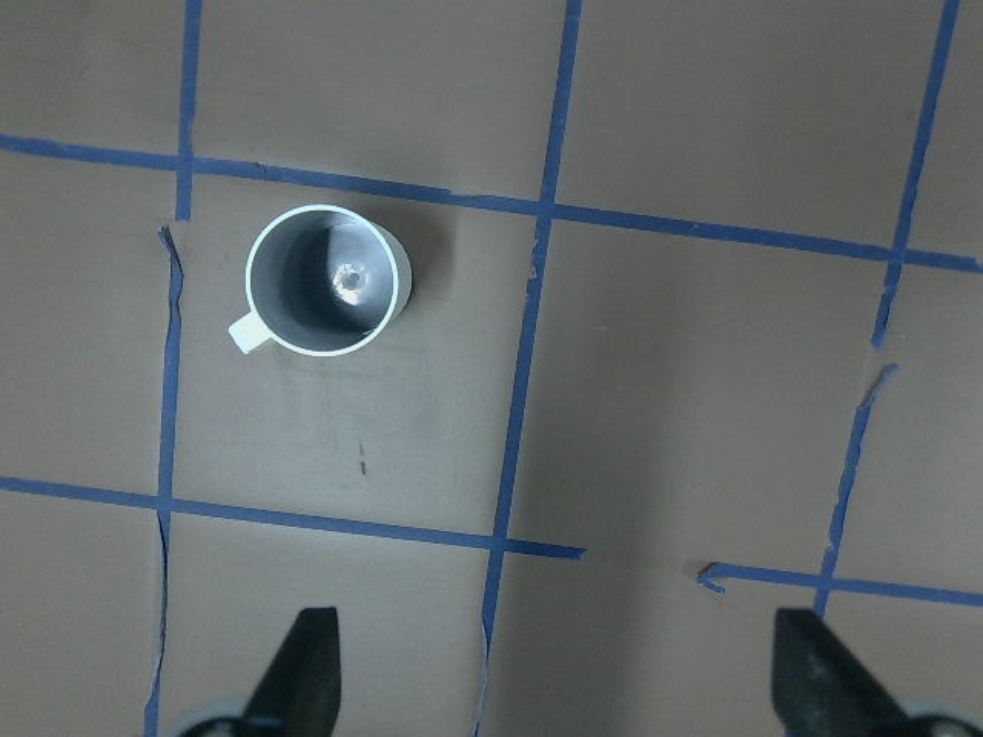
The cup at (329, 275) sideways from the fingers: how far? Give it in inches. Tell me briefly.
Should be 4.9 inches to the left.
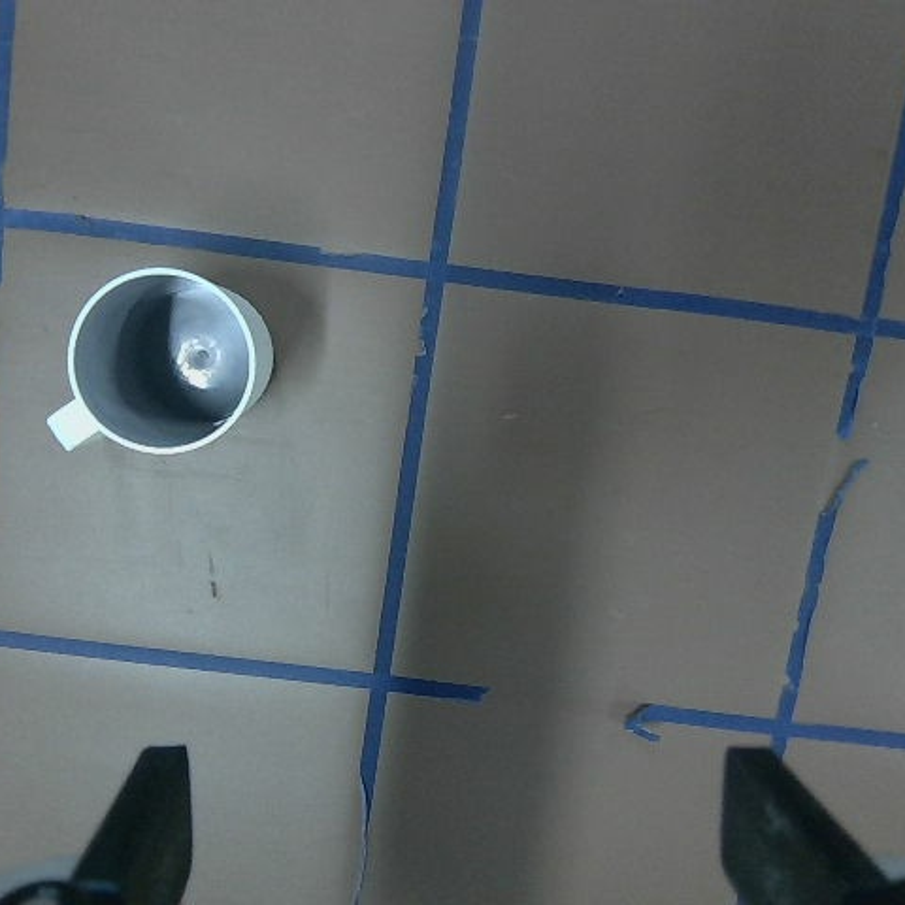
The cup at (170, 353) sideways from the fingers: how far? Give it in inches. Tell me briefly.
Should be 5.1 inches to the left.
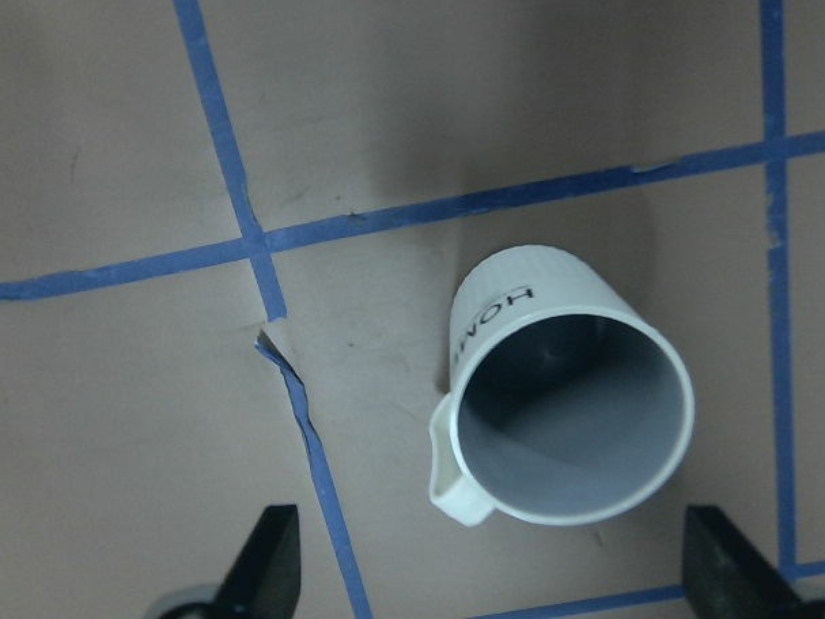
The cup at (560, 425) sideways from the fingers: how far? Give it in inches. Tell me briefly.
Should be 1.6 inches to the right.
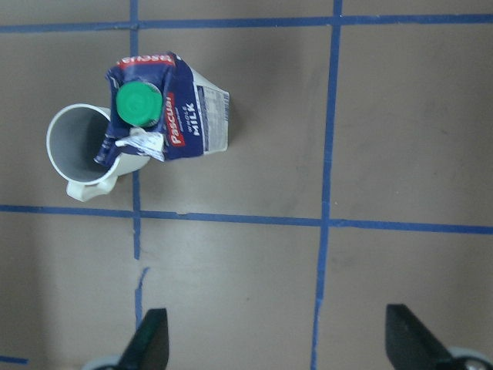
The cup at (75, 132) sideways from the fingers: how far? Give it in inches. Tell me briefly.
Should be 8.1 inches to the left.
